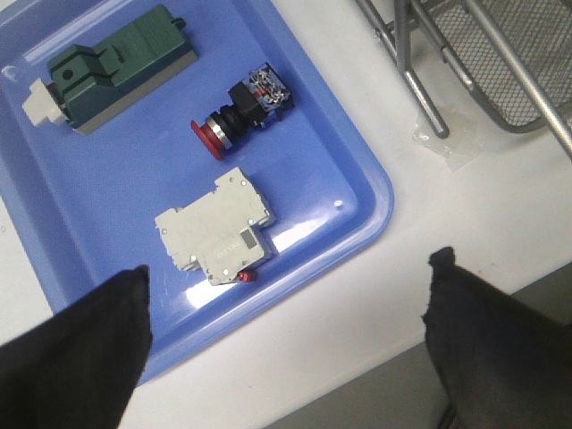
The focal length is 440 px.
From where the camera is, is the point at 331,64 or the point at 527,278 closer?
the point at 527,278

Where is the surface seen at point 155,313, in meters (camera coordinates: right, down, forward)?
(-0.101, 0.092, 0.340)

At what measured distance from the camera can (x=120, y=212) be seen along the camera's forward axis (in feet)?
1.179

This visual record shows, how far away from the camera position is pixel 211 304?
0.334 m

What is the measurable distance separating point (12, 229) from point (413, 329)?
0.335 m

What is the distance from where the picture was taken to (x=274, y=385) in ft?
1.060

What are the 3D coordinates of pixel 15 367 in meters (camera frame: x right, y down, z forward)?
(-0.038, 0.025, 0.062)

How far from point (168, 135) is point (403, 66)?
0.634 feet

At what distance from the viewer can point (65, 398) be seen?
2.83 inches

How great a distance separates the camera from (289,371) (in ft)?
1.060

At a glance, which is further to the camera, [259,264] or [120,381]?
[259,264]

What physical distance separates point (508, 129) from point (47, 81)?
0.374 meters

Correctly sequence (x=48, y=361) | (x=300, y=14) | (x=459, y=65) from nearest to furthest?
(x=48, y=361), (x=459, y=65), (x=300, y=14)

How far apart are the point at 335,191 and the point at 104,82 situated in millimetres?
195

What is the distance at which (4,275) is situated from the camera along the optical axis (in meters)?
0.369

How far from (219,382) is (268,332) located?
5.3 centimetres

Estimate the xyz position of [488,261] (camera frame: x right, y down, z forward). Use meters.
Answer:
(0.144, 0.048, 0.314)

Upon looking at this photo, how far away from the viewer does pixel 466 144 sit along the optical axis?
332 mm

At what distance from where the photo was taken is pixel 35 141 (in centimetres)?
38.2

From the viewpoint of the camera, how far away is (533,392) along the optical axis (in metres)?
0.072

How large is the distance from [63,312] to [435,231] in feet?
0.937

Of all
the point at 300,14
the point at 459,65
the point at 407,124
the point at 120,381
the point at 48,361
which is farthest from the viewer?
the point at 300,14

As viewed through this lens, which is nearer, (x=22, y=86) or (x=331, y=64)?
(x=331, y=64)
